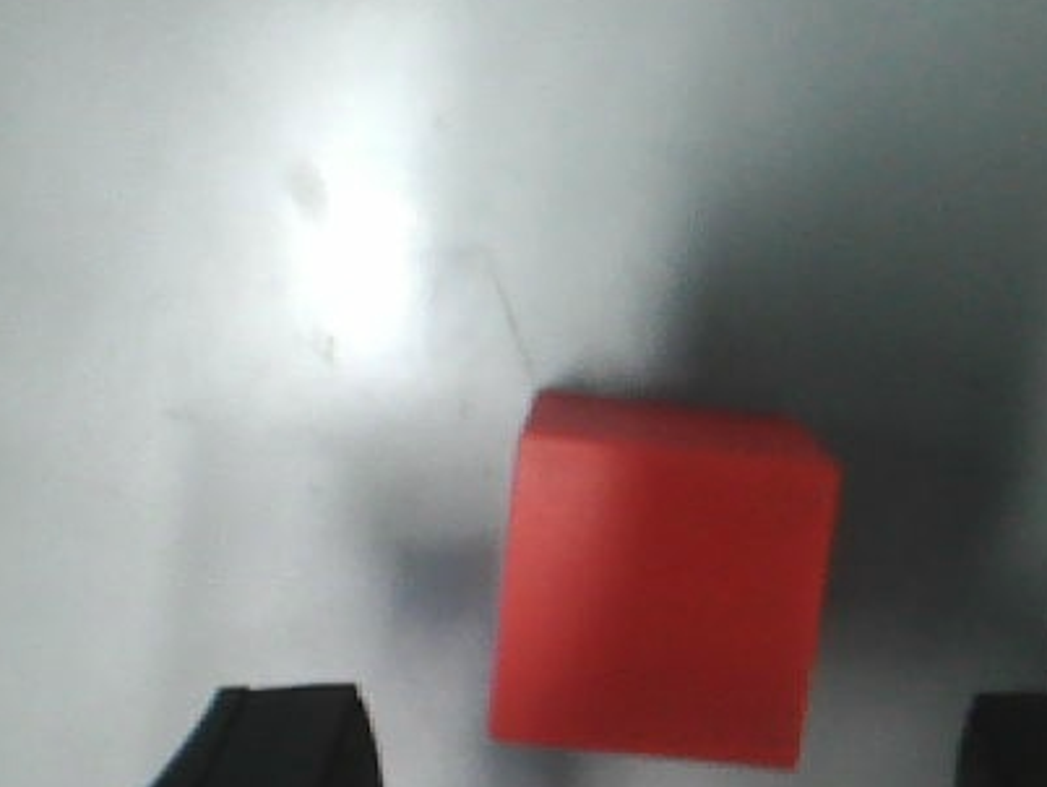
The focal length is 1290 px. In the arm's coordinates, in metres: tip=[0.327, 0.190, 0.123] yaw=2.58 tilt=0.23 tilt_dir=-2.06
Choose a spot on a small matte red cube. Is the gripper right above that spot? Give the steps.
Small matte red cube: at (673, 527)
Going straight down, the gripper lands at: (647, 710)
Gap right in the image: about 0.002 m
Gap up in the image: about 0.020 m
Image right, in the arm's axes = (cos(yaw), sin(yaw)) = (cos(2.58), sin(2.58)) = (-0.846, 0.533)
Image up, in the arm's axes = (-sin(yaw), cos(yaw)) = (-0.533, -0.846)
Move = gap right * image right + gap up * image up = 0.002 * (-0.846, 0.533) + 0.020 * (-0.533, -0.846) = (-0.012, -0.016) m
Target = tip + move = (0.327, 0.190) + (-0.012, -0.016) = (0.315, 0.174) m
Distance to move = sqrt((-0.012)^2 + (-0.016)^2) = 0.02000 m
Lined up (within 0.02 m)? 0.02000 >= 0.02, so no
